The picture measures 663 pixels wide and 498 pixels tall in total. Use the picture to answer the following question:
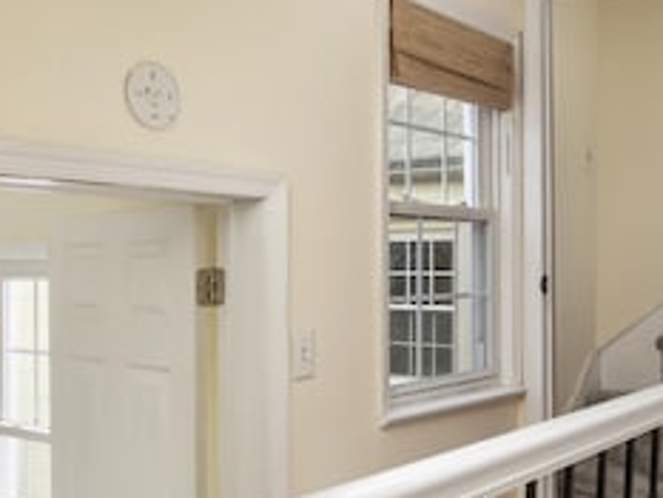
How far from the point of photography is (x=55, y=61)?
5.64ft

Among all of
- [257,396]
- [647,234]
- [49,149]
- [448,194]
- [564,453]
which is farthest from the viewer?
[647,234]

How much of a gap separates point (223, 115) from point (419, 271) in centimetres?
119

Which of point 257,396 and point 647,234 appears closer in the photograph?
point 257,396

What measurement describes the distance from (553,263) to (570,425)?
2049 mm

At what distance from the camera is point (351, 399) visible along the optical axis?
7.82 feet

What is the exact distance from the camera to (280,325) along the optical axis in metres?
2.16

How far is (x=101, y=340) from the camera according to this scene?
8.37 ft

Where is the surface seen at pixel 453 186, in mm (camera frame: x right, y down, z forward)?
(448, -218, 3124)

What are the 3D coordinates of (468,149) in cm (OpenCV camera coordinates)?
(50, -35, 315)

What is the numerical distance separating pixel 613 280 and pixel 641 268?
0.14m

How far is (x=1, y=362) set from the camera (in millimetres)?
3497

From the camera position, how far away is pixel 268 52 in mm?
2192

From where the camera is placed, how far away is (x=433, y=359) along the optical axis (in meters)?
3.05

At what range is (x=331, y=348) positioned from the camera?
2333mm

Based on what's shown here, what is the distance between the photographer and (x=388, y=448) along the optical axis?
2.49 meters

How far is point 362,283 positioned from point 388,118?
0.52 m

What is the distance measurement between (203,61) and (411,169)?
3.63ft

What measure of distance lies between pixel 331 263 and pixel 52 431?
1.09 m

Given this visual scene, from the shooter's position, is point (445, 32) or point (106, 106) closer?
point (106, 106)

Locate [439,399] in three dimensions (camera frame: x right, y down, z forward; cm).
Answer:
(36, 50, 278)

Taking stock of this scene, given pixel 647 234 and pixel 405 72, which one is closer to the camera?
pixel 405 72

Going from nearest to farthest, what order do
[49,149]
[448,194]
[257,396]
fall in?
[49,149] < [257,396] < [448,194]
